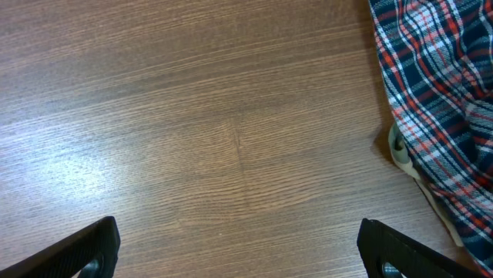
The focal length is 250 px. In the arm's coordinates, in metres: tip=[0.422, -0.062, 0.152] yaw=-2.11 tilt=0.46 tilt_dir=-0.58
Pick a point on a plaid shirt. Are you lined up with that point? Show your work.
Plaid shirt: pixel (434, 34)
Spot straight below the gripper: (241, 177)
Error right in the picture ≈ 0.188 m
Error up in the picture ≈ 0.143 m
Picture right, in the arm's axes = (cos(yaw), sin(yaw)) = (cos(-2.11), sin(-2.11)) = (-0.513, -0.858)
Picture up, in the arm's axes = (-sin(yaw), cos(yaw)) = (0.858, -0.513)
Move = error right × picture right + error up × picture up = 0.188 × (-0.513, -0.858) + 0.143 × (0.858, -0.513) = (0.026, -0.235) m
Goal = tip + move = (0.422, -0.062) + (0.026, -0.235) = (0.448, -0.297) m
Length of the move = √(0.026² + (-0.235)²) = 0.236 m
Lined up (within 0.02 m)? 0.236 ≥ 0.02, so no
